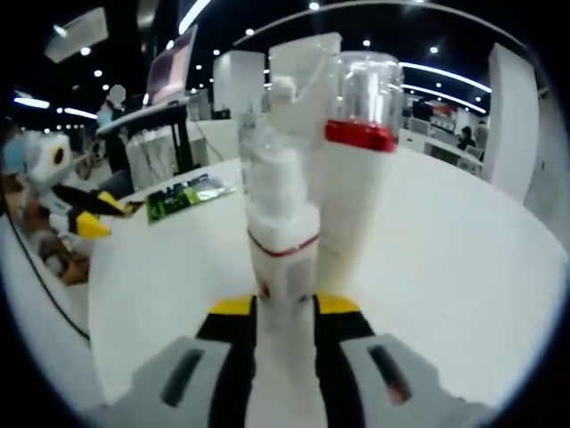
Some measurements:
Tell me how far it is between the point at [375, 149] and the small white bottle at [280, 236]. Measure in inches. 2.4 inches.
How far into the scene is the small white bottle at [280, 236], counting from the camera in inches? 3.3 inches.
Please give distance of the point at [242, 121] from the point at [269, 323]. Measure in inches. 157.9 inches.
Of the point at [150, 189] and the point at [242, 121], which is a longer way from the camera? The point at [242, 121].
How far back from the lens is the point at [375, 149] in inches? 3.0 inches.
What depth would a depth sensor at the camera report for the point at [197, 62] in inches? 127.3 inches.
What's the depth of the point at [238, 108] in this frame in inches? 139.6 inches.
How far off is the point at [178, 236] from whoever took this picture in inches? 8.5 inches.
